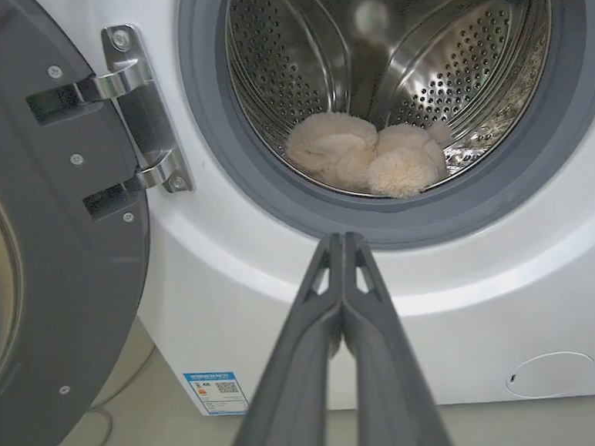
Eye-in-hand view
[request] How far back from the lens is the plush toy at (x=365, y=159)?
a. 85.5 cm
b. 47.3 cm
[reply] b
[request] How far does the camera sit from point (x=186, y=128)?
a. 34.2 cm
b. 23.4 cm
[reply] a
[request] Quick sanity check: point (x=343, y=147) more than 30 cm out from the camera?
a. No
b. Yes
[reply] b
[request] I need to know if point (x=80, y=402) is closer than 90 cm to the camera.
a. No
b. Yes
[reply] b
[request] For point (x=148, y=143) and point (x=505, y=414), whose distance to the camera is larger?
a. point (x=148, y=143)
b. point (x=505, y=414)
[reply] b
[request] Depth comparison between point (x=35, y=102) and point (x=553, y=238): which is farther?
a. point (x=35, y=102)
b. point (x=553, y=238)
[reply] b
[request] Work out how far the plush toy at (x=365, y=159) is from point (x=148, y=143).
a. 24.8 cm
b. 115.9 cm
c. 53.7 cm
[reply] a
